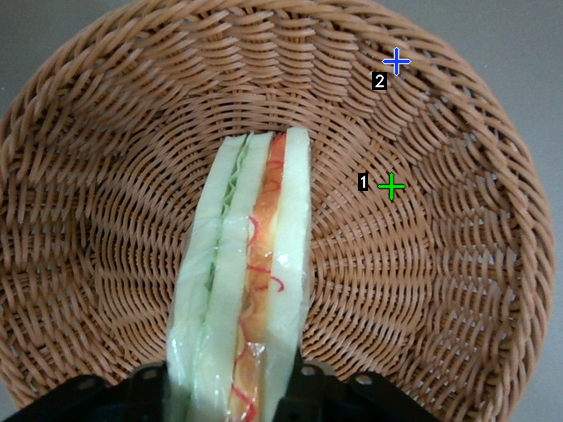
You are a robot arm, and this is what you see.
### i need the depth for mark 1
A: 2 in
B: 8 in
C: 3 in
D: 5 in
B

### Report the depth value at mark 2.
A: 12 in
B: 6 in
B

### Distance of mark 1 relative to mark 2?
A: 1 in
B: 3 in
B

